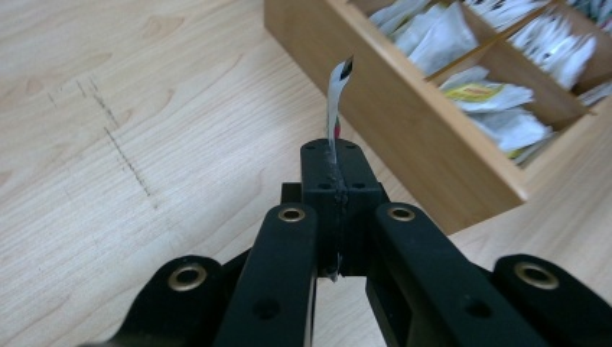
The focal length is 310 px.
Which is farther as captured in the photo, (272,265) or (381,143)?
(381,143)

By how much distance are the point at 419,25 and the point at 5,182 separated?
28.5cm

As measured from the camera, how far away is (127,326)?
0.157 ft

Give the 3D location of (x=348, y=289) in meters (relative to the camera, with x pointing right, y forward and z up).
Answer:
(0.026, 0.194, -0.072)

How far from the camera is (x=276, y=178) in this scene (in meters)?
0.22

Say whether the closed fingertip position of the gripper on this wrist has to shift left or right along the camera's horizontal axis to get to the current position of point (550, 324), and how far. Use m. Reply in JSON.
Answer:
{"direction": "right", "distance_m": 0.033}

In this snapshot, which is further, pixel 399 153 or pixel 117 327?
pixel 399 153

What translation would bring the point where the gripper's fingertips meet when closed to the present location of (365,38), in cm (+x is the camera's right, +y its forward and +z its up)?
(3.0, 7.5, 7.5)

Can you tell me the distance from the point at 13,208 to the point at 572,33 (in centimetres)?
38.7

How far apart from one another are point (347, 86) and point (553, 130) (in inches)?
5.15

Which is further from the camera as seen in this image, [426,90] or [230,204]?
[230,204]

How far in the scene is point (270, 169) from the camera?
0.720 ft

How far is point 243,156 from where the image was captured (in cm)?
22.1

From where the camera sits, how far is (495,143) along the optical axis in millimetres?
168

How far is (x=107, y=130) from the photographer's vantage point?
220mm

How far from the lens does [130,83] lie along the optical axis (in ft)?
0.78

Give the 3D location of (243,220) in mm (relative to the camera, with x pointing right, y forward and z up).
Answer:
(-41, 203, -30)

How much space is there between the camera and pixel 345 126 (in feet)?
0.80

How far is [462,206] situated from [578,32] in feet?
0.50

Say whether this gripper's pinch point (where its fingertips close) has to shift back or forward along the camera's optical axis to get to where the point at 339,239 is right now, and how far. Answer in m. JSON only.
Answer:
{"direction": "back", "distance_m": 0.019}

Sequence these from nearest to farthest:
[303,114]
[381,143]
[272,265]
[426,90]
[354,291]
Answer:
1. [272,265]
2. [426,90]
3. [354,291]
4. [381,143]
5. [303,114]

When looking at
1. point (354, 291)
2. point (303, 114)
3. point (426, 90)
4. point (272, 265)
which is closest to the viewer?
point (272, 265)

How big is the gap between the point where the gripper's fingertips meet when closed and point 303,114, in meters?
0.14

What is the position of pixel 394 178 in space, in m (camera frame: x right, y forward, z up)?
(0.064, 0.228, -0.003)

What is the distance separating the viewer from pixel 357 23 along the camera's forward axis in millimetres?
187

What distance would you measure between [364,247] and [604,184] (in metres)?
0.28

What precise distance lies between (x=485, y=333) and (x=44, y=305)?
22.1cm
